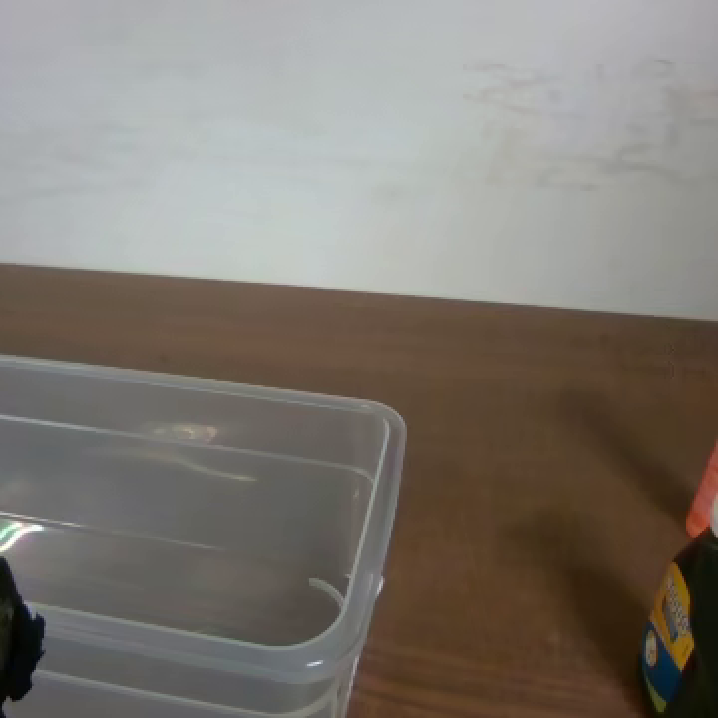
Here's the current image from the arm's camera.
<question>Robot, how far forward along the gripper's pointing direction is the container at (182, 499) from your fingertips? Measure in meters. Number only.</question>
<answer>0.192</answer>
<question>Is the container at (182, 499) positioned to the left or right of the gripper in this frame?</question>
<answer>left</answer>
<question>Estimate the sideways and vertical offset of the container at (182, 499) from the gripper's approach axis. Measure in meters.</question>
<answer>0.075 left / 0.128 down</answer>
